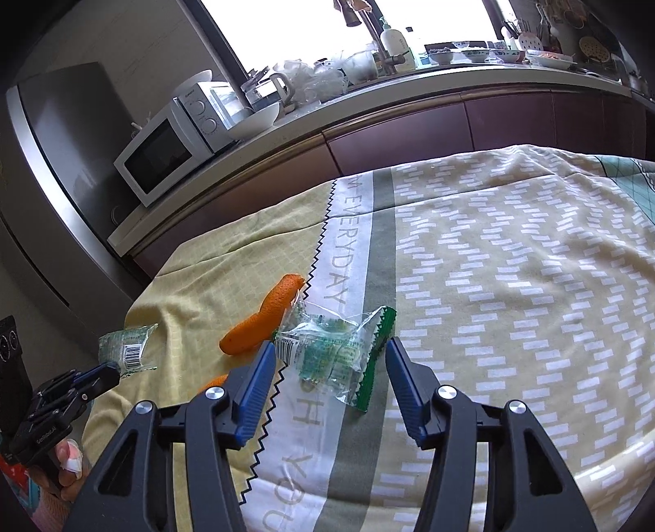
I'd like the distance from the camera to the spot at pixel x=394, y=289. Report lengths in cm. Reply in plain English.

The spot at pixel x=394, y=289 has a depth from the camera of 16.5 centimetres.

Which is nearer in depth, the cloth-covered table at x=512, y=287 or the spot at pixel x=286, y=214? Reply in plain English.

Of the cloth-covered table at x=512, y=287 and the spot at pixel x=286, y=214, the camera is closer to the cloth-covered table at x=512, y=287.

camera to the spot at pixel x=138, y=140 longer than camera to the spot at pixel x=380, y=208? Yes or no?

yes

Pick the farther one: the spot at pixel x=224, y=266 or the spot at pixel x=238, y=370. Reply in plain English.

Between the spot at pixel x=224, y=266 and the spot at pixel x=238, y=370, the object deeper in the scene is the spot at pixel x=224, y=266.

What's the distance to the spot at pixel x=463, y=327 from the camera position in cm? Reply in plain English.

In this image, the depth of the spot at pixel x=463, y=327 is roughly 12.6 centimetres.

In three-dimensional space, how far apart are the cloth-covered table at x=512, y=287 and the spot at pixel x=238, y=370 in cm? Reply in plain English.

The straight-line distance between the cloth-covered table at x=512, y=287 and the spot at pixel x=238, y=370 is 15.6 centimetres.

